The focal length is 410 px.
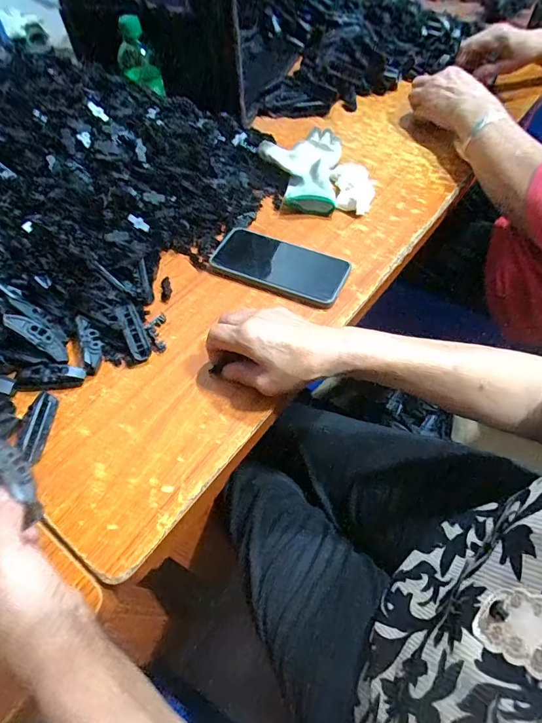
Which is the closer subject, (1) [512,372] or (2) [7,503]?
(2) [7,503]

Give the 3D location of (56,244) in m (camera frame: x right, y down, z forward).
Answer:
(-0.238, -0.130, 0.452)

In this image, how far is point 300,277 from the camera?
1.571 feet

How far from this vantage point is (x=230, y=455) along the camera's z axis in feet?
1.225

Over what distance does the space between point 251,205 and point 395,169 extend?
24.5cm

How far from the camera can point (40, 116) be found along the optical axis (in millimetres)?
467

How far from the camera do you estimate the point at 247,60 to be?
0.850 m

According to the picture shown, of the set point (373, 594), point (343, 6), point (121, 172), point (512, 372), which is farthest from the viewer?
point (343, 6)

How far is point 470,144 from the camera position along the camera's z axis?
0.596 meters

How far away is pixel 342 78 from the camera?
2.452ft

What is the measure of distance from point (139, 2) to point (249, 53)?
0.290 metres

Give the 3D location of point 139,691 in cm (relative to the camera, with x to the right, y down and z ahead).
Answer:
(-8.3, 20.9, 25.8)

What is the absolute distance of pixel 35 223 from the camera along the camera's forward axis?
1.456 ft

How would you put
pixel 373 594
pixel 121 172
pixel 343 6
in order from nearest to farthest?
pixel 373 594 < pixel 121 172 < pixel 343 6

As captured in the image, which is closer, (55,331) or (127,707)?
(127,707)

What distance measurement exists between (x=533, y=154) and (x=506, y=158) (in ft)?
0.096

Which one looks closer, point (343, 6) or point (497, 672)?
point (497, 672)

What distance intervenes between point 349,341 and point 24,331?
1.067 feet

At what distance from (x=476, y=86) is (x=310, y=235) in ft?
1.129

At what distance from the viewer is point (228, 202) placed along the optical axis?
56.3cm

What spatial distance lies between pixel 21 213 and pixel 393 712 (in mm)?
551

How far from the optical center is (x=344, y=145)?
0.668 m

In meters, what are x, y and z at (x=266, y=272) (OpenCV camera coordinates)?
(-0.005, -0.107, 0.487)
